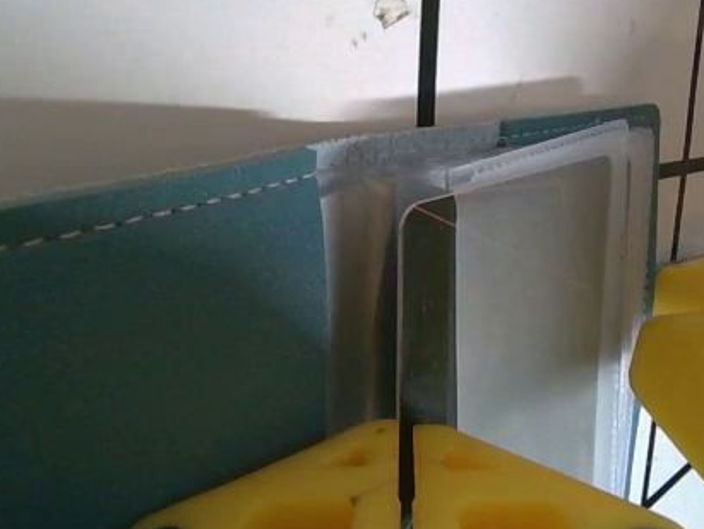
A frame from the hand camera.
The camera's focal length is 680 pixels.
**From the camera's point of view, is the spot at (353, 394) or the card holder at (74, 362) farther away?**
the spot at (353, 394)

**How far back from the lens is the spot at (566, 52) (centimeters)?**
12.2 centimeters

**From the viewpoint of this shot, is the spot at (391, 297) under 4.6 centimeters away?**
no

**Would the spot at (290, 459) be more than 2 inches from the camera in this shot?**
yes

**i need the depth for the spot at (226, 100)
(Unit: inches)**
3.1 inches

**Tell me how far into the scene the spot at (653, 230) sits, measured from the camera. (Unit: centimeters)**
15.7 centimeters

